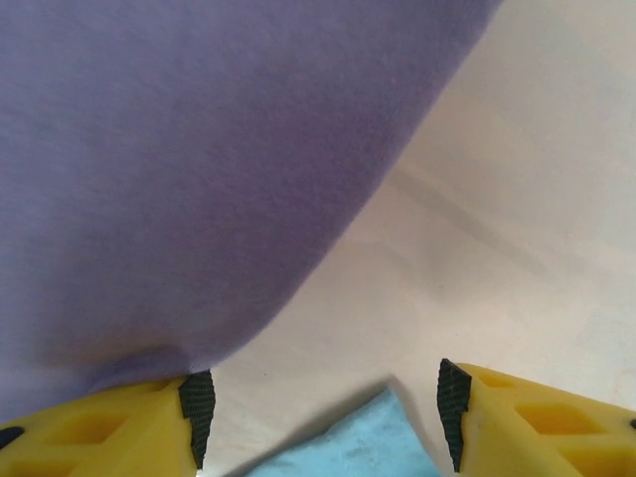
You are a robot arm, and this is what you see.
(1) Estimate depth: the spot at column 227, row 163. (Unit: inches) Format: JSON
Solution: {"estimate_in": 3.3}
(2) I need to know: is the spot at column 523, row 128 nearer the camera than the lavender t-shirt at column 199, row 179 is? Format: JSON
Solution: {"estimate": false}
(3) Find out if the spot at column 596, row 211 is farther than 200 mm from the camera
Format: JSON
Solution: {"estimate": false}
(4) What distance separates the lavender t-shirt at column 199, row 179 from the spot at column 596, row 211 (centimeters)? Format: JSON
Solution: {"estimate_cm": 11.1}
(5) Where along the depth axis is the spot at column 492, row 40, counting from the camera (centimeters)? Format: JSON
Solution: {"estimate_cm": 10.0}
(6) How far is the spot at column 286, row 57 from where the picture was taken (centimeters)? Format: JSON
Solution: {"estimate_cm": 8.0}
